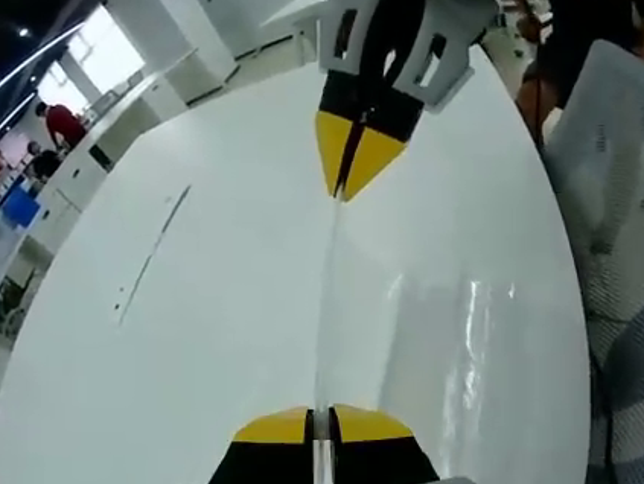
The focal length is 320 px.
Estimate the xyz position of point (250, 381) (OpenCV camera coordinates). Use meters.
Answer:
(-0.069, 0.134, 0.287)

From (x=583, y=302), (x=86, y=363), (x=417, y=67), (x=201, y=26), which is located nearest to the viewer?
(x=417, y=67)

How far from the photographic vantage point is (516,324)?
0.223 metres

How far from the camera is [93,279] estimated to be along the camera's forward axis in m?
0.547

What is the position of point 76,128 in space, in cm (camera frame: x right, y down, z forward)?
(-262.4, -128.1, 257.6)

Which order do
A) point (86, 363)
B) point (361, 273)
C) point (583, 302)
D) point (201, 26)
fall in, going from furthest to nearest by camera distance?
point (201, 26), point (86, 363), point (361, 273), point (583, 302)

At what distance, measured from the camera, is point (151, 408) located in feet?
1.001

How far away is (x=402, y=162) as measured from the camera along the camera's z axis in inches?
15.57

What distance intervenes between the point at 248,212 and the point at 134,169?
24.58 inches

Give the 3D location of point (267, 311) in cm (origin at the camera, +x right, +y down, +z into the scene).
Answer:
(-5.8, 7.3, 33.2)

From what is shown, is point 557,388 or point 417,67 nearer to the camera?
point 417,67

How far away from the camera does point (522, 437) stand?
0.548 ft

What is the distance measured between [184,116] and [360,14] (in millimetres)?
1001

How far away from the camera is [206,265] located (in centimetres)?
41.8

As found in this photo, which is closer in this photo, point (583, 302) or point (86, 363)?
point (583, 302)

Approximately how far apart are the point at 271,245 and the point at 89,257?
1.779 feet

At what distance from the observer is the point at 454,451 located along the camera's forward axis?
183 mm

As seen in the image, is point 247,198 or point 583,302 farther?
point 247,198

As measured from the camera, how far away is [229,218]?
1.524 feet

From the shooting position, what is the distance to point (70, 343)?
1.489ft

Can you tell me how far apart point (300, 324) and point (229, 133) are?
52.6cm

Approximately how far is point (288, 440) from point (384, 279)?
0.233 meters

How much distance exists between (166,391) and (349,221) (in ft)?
0.961
